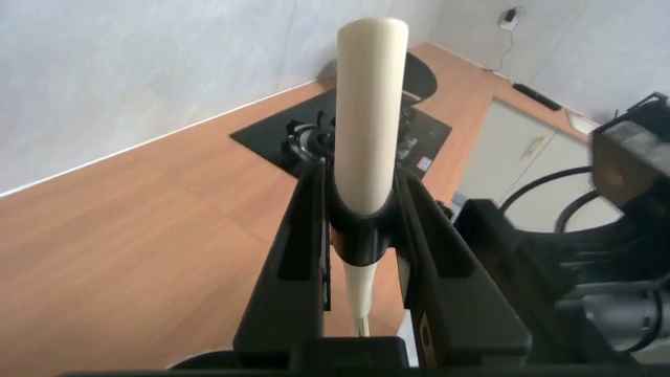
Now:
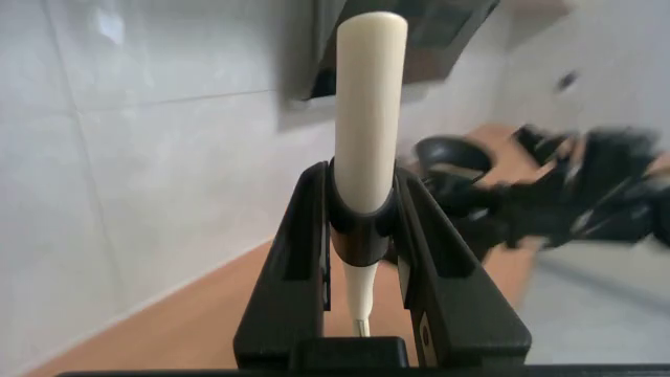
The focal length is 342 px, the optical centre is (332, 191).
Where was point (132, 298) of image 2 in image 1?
out of view
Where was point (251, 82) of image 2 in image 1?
out of view
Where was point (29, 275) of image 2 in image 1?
out of view
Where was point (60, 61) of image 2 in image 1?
out of view
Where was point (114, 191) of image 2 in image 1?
out of view
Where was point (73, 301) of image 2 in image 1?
out of view
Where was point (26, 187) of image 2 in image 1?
out of view
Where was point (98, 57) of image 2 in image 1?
out of view
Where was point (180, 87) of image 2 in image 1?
out of view
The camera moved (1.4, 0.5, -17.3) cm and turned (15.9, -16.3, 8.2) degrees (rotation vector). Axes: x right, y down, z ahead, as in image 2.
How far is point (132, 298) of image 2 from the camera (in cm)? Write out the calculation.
Match in image 1: out of view, so can't triangulate
Depth ≈ 64.6 cm
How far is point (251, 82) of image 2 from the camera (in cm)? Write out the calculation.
Match in image 1: out of view, so can't triangulate
Depth ≈ 71.0 cm
